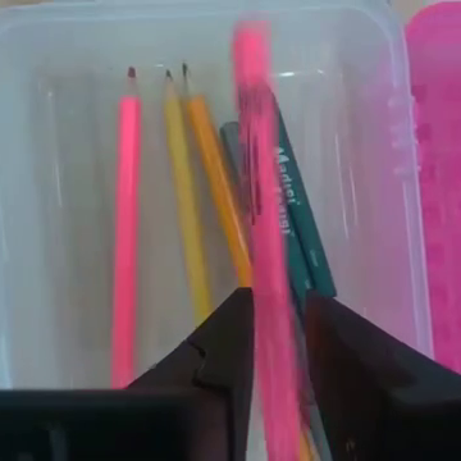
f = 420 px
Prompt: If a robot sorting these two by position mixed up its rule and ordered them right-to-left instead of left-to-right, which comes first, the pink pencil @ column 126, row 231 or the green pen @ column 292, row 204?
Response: the green pen

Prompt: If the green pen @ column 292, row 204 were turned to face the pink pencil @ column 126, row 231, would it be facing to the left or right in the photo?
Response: left

